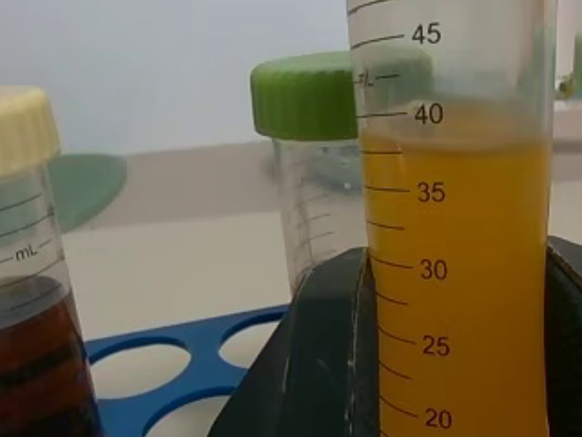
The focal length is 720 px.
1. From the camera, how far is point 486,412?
0.088 m
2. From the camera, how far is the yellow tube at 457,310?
0.086 m
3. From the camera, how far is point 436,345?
0.088 m
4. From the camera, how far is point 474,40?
0.080 m
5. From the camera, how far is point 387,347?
0.093 m
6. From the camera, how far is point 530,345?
0.088 m
